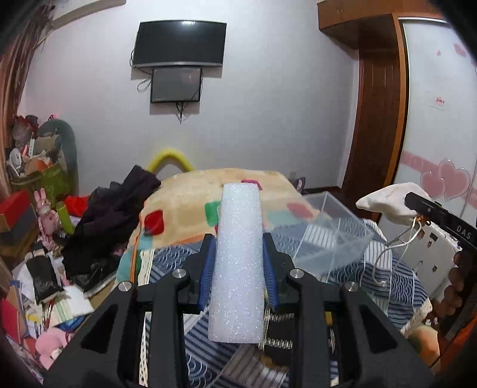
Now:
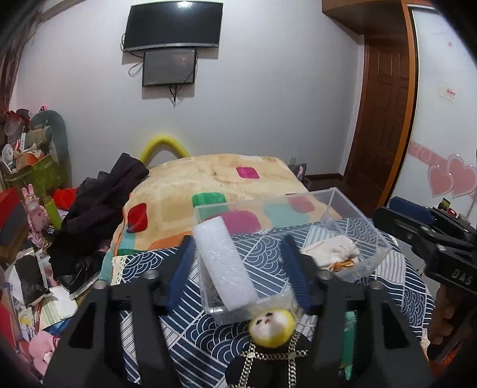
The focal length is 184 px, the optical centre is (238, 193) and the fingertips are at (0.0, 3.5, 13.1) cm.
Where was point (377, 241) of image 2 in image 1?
[365, 234]
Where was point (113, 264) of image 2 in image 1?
[141, 259]
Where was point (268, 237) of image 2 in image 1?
[274, 233]
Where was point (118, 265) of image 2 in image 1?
[146, 260]
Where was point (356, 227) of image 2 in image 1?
[347, 224]
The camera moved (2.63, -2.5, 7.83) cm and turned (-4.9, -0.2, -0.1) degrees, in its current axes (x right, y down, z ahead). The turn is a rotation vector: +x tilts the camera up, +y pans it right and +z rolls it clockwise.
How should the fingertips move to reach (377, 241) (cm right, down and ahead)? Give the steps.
Match in image 1: (365, 234)
Lens distortion: too large to triangulate
Depth ≈ 21.0 cm
Right of the camera ≈ 20.7 cm
Down from the camera ≈ 7.3 cm
From the fingertips = (right, down, depth) - fingertips = (20.7, 7.3, 21.0) - (0.0, 3.5, 13.1) = (20.7, 3.8, 7.9) cm
Between the fingers? no
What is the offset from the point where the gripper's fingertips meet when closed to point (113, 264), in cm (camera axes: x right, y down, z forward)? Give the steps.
Match in image 1: (141, 259)
Lens distortion: too large to triangulate
Depth ≈ 24.9 cm
Right of the camera ≈ -22.0 cm
Down from the camera ≈ 12.5 cm
From the fingertips = (right, down, depth) - fingertips = (-22.0, 12.5, 24.9) - (0.0, 3.5, 13.1) = (-22.0, 9.0, 11.8) cm
Between the fingers? no
